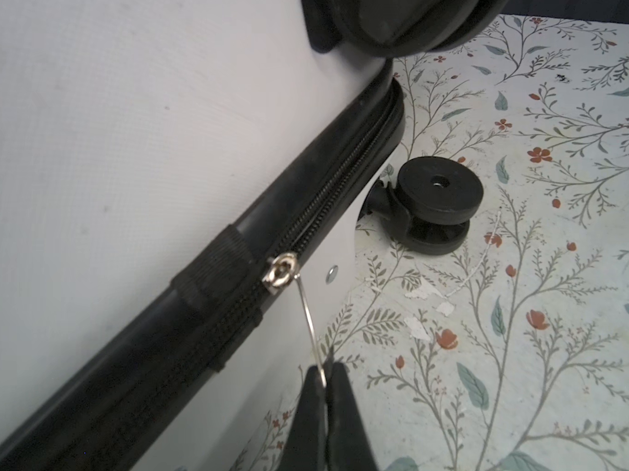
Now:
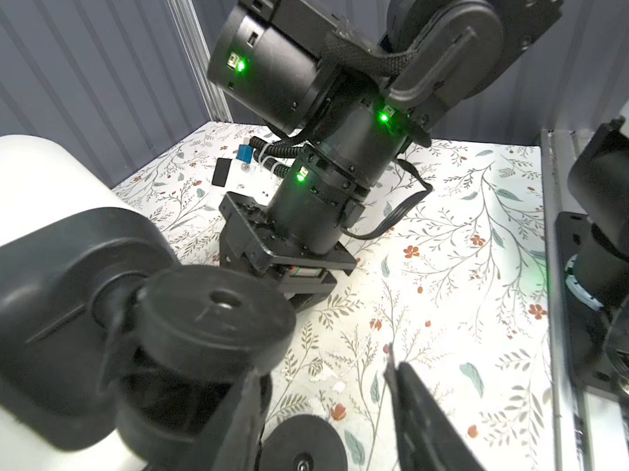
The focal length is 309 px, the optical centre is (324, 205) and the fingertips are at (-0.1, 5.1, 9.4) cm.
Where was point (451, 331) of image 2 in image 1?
[608, 260]
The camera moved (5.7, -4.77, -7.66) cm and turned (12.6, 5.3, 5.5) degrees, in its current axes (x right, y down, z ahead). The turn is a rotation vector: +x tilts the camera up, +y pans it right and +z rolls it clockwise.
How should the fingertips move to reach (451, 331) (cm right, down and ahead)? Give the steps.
Match in image 1: (608, 260)
Lens distortion: small
Without the rotation = (608, 260) rotated by (-12.6, -5.3, -5.5) degrees = (579, 300)
Shift in x = 579 − 451 = 128 px
Pixels from centre = 579 − 324 = 255 px
Depth = (focal length × move right − pixels from centre × move ahead) / shift = (309 × 5.7 − 255 × (-7.66)) / 128 = (1761.3 − (-1953.3)) / 128 = 3714.6 / 128 = 29.0 cm
Right of the camera ≈ 11.9 cm
Down from the camera ≈ 11.1 cm
From the fingertips = (right, down, depth) − fingertips = (11.9, 11.1, 29.0) − (-0.1, 5.1, 9.4) = (12.0, 6.0, 19.6) cm
Between the fingers? no
